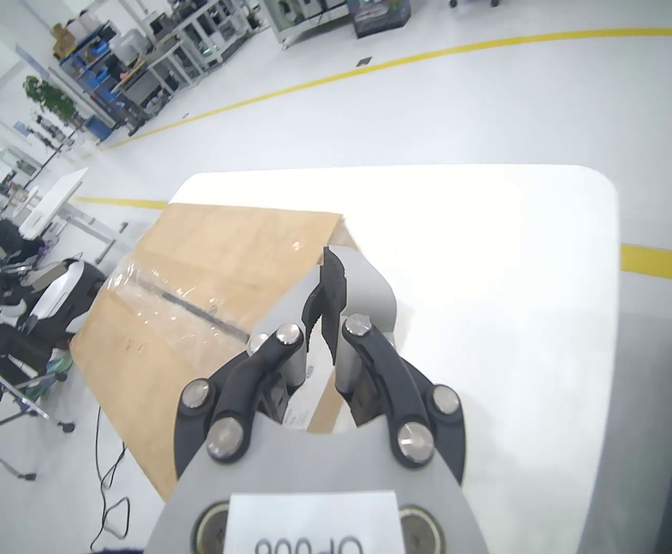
the spot at <338, 162> depth value (cm)	151.6
the spot at <204, 267> distance to camera (cm)	26.0
the spot at <139, 117> z-depth (cm)	430.9
depth to the box @ <209, 273> (cm)	25.3
the spot at <100, 307> range from camera (cm)	32.9
